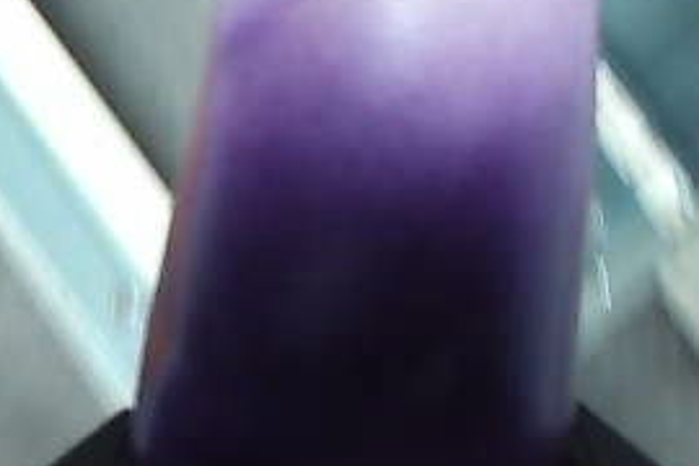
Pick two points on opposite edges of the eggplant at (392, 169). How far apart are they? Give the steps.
Real span ≈ 3.8 cm
Edge pixels: (189, 154), (589, 184)
Apparent span = √((589 − 189)² + (184 − 154)²) = 401 px
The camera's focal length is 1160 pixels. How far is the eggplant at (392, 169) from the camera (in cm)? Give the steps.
Depth = focal length × real span / apparent span = 1160 × 3.8 / 401 = 11.0 cm
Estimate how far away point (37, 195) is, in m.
0.297
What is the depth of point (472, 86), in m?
0.102
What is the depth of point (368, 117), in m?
0.101
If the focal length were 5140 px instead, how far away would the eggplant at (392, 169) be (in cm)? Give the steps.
Depth = focal length × real span / apparent span = 5140 × 3.8 / 401 = 48.7 cm
